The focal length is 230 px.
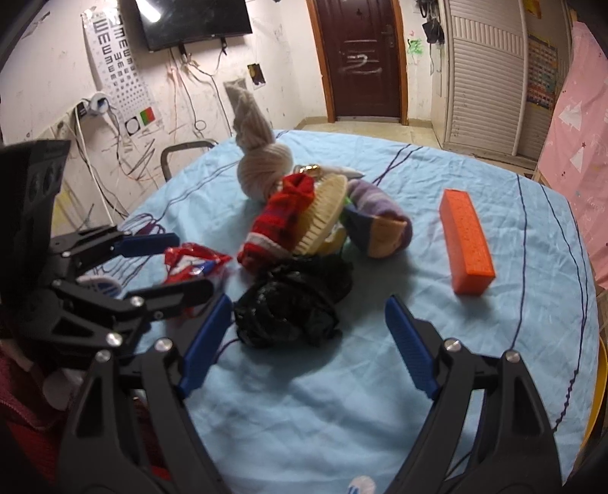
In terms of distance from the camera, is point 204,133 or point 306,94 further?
point 306,94

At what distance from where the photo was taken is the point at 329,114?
234.3cm

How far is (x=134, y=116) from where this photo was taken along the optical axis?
0.684m

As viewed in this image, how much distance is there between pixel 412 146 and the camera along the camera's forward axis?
272mm

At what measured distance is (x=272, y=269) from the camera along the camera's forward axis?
12.4 centimetres

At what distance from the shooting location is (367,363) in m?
0.114

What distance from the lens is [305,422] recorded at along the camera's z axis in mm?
94

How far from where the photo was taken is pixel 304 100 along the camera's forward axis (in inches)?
91.07

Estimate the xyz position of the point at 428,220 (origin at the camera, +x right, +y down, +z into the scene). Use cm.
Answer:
(10.4, -1.6, 18.2)

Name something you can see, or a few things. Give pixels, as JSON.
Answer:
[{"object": "eye chart", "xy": [122, 57]}]

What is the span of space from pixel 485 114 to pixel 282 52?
194.9 centimetres

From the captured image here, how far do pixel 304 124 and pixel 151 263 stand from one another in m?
2.643

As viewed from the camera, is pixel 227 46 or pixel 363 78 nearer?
pixel 227 46

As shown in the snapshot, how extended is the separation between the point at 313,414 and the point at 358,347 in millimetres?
46

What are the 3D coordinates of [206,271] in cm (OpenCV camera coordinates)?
(-7.0, 2.2, 15.0)

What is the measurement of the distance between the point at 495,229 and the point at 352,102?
255.4 centimetres

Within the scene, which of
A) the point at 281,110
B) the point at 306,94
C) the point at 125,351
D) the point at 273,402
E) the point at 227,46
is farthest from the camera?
the point at 306,94

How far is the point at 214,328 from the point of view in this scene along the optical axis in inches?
3.42
